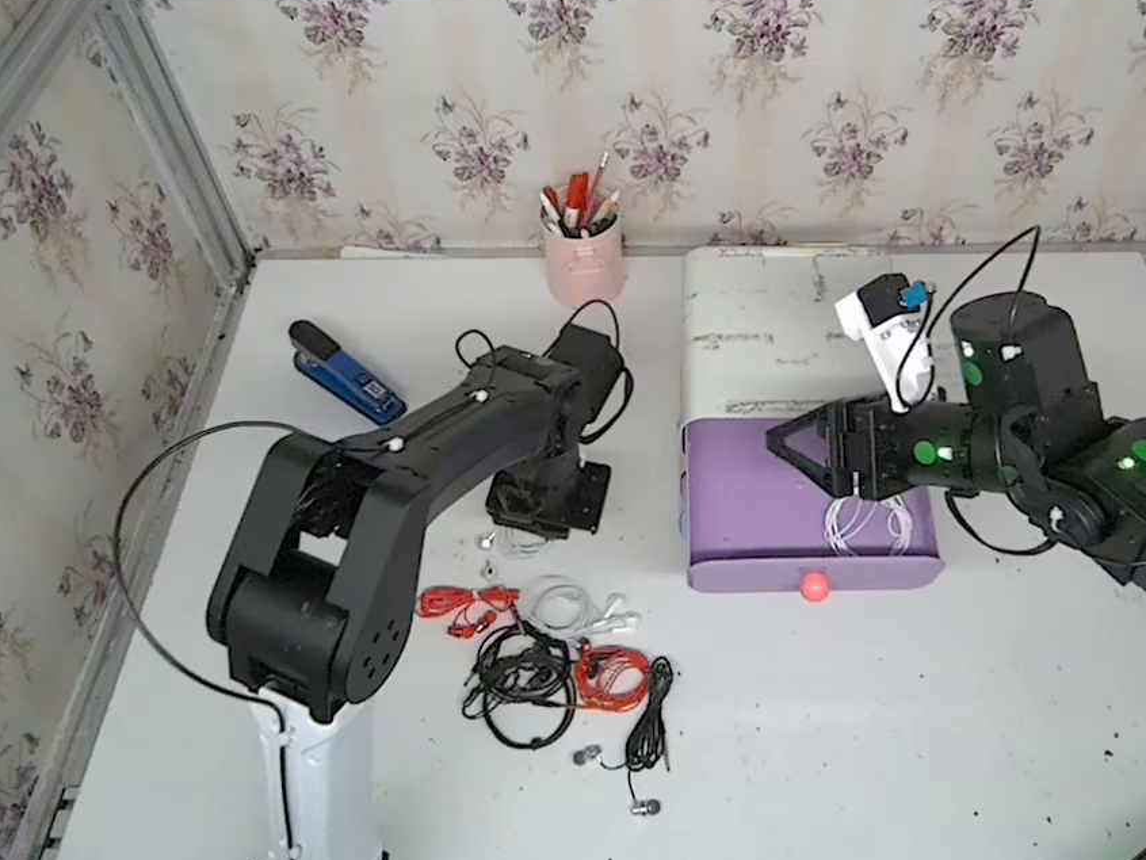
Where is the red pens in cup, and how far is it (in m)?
(575, 209), 1.137 m
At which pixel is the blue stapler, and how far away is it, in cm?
(317, 355), 107.5 cm
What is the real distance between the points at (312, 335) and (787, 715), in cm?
63.9
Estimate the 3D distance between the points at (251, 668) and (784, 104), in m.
0.821
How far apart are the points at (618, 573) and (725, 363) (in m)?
0.252
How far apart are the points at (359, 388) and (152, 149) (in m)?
0.358
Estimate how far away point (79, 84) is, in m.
0.990
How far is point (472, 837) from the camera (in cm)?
87.0
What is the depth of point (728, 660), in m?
0.901
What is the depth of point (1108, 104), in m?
1.135
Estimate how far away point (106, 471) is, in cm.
99.7
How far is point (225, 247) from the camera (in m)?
1.222
